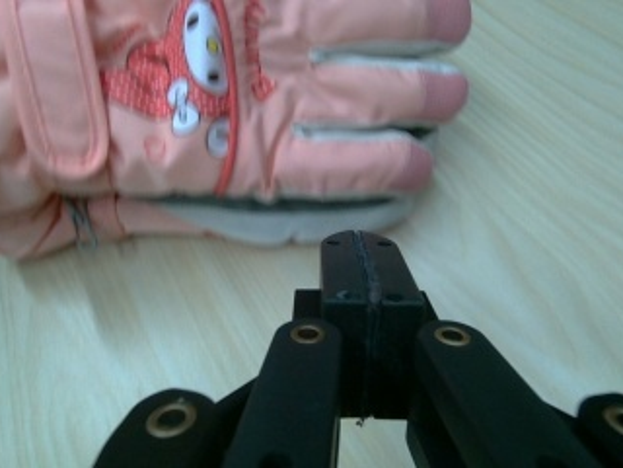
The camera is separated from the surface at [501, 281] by 6.9 inches.
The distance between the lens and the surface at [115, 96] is 6.1 inches.
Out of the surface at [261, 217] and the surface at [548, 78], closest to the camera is the surface at [261, 217].
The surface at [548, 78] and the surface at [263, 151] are 6.8 inches apart.
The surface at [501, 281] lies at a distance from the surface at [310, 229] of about 3.3 inches.
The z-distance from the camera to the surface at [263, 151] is 6.4 inches.
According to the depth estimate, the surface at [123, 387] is 6.5 inches from the camera.
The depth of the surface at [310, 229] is 7.3 inches.
